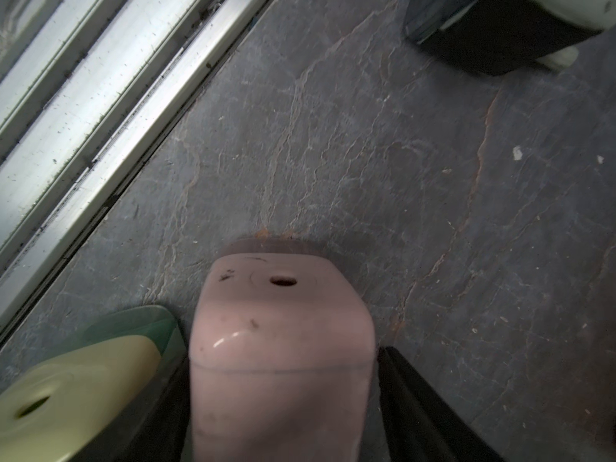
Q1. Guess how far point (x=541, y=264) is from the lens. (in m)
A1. Maybe 0.187 metres.

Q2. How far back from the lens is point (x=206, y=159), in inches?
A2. Estimated at 5.0 inches.

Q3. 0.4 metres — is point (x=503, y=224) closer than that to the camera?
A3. yes

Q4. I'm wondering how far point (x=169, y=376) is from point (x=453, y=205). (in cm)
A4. That's roughly 16.5 centimetres.

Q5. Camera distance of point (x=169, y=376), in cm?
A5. I'd say 8.0 centimetres.

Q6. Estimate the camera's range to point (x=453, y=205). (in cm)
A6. It's about 16.3 centimetres away.

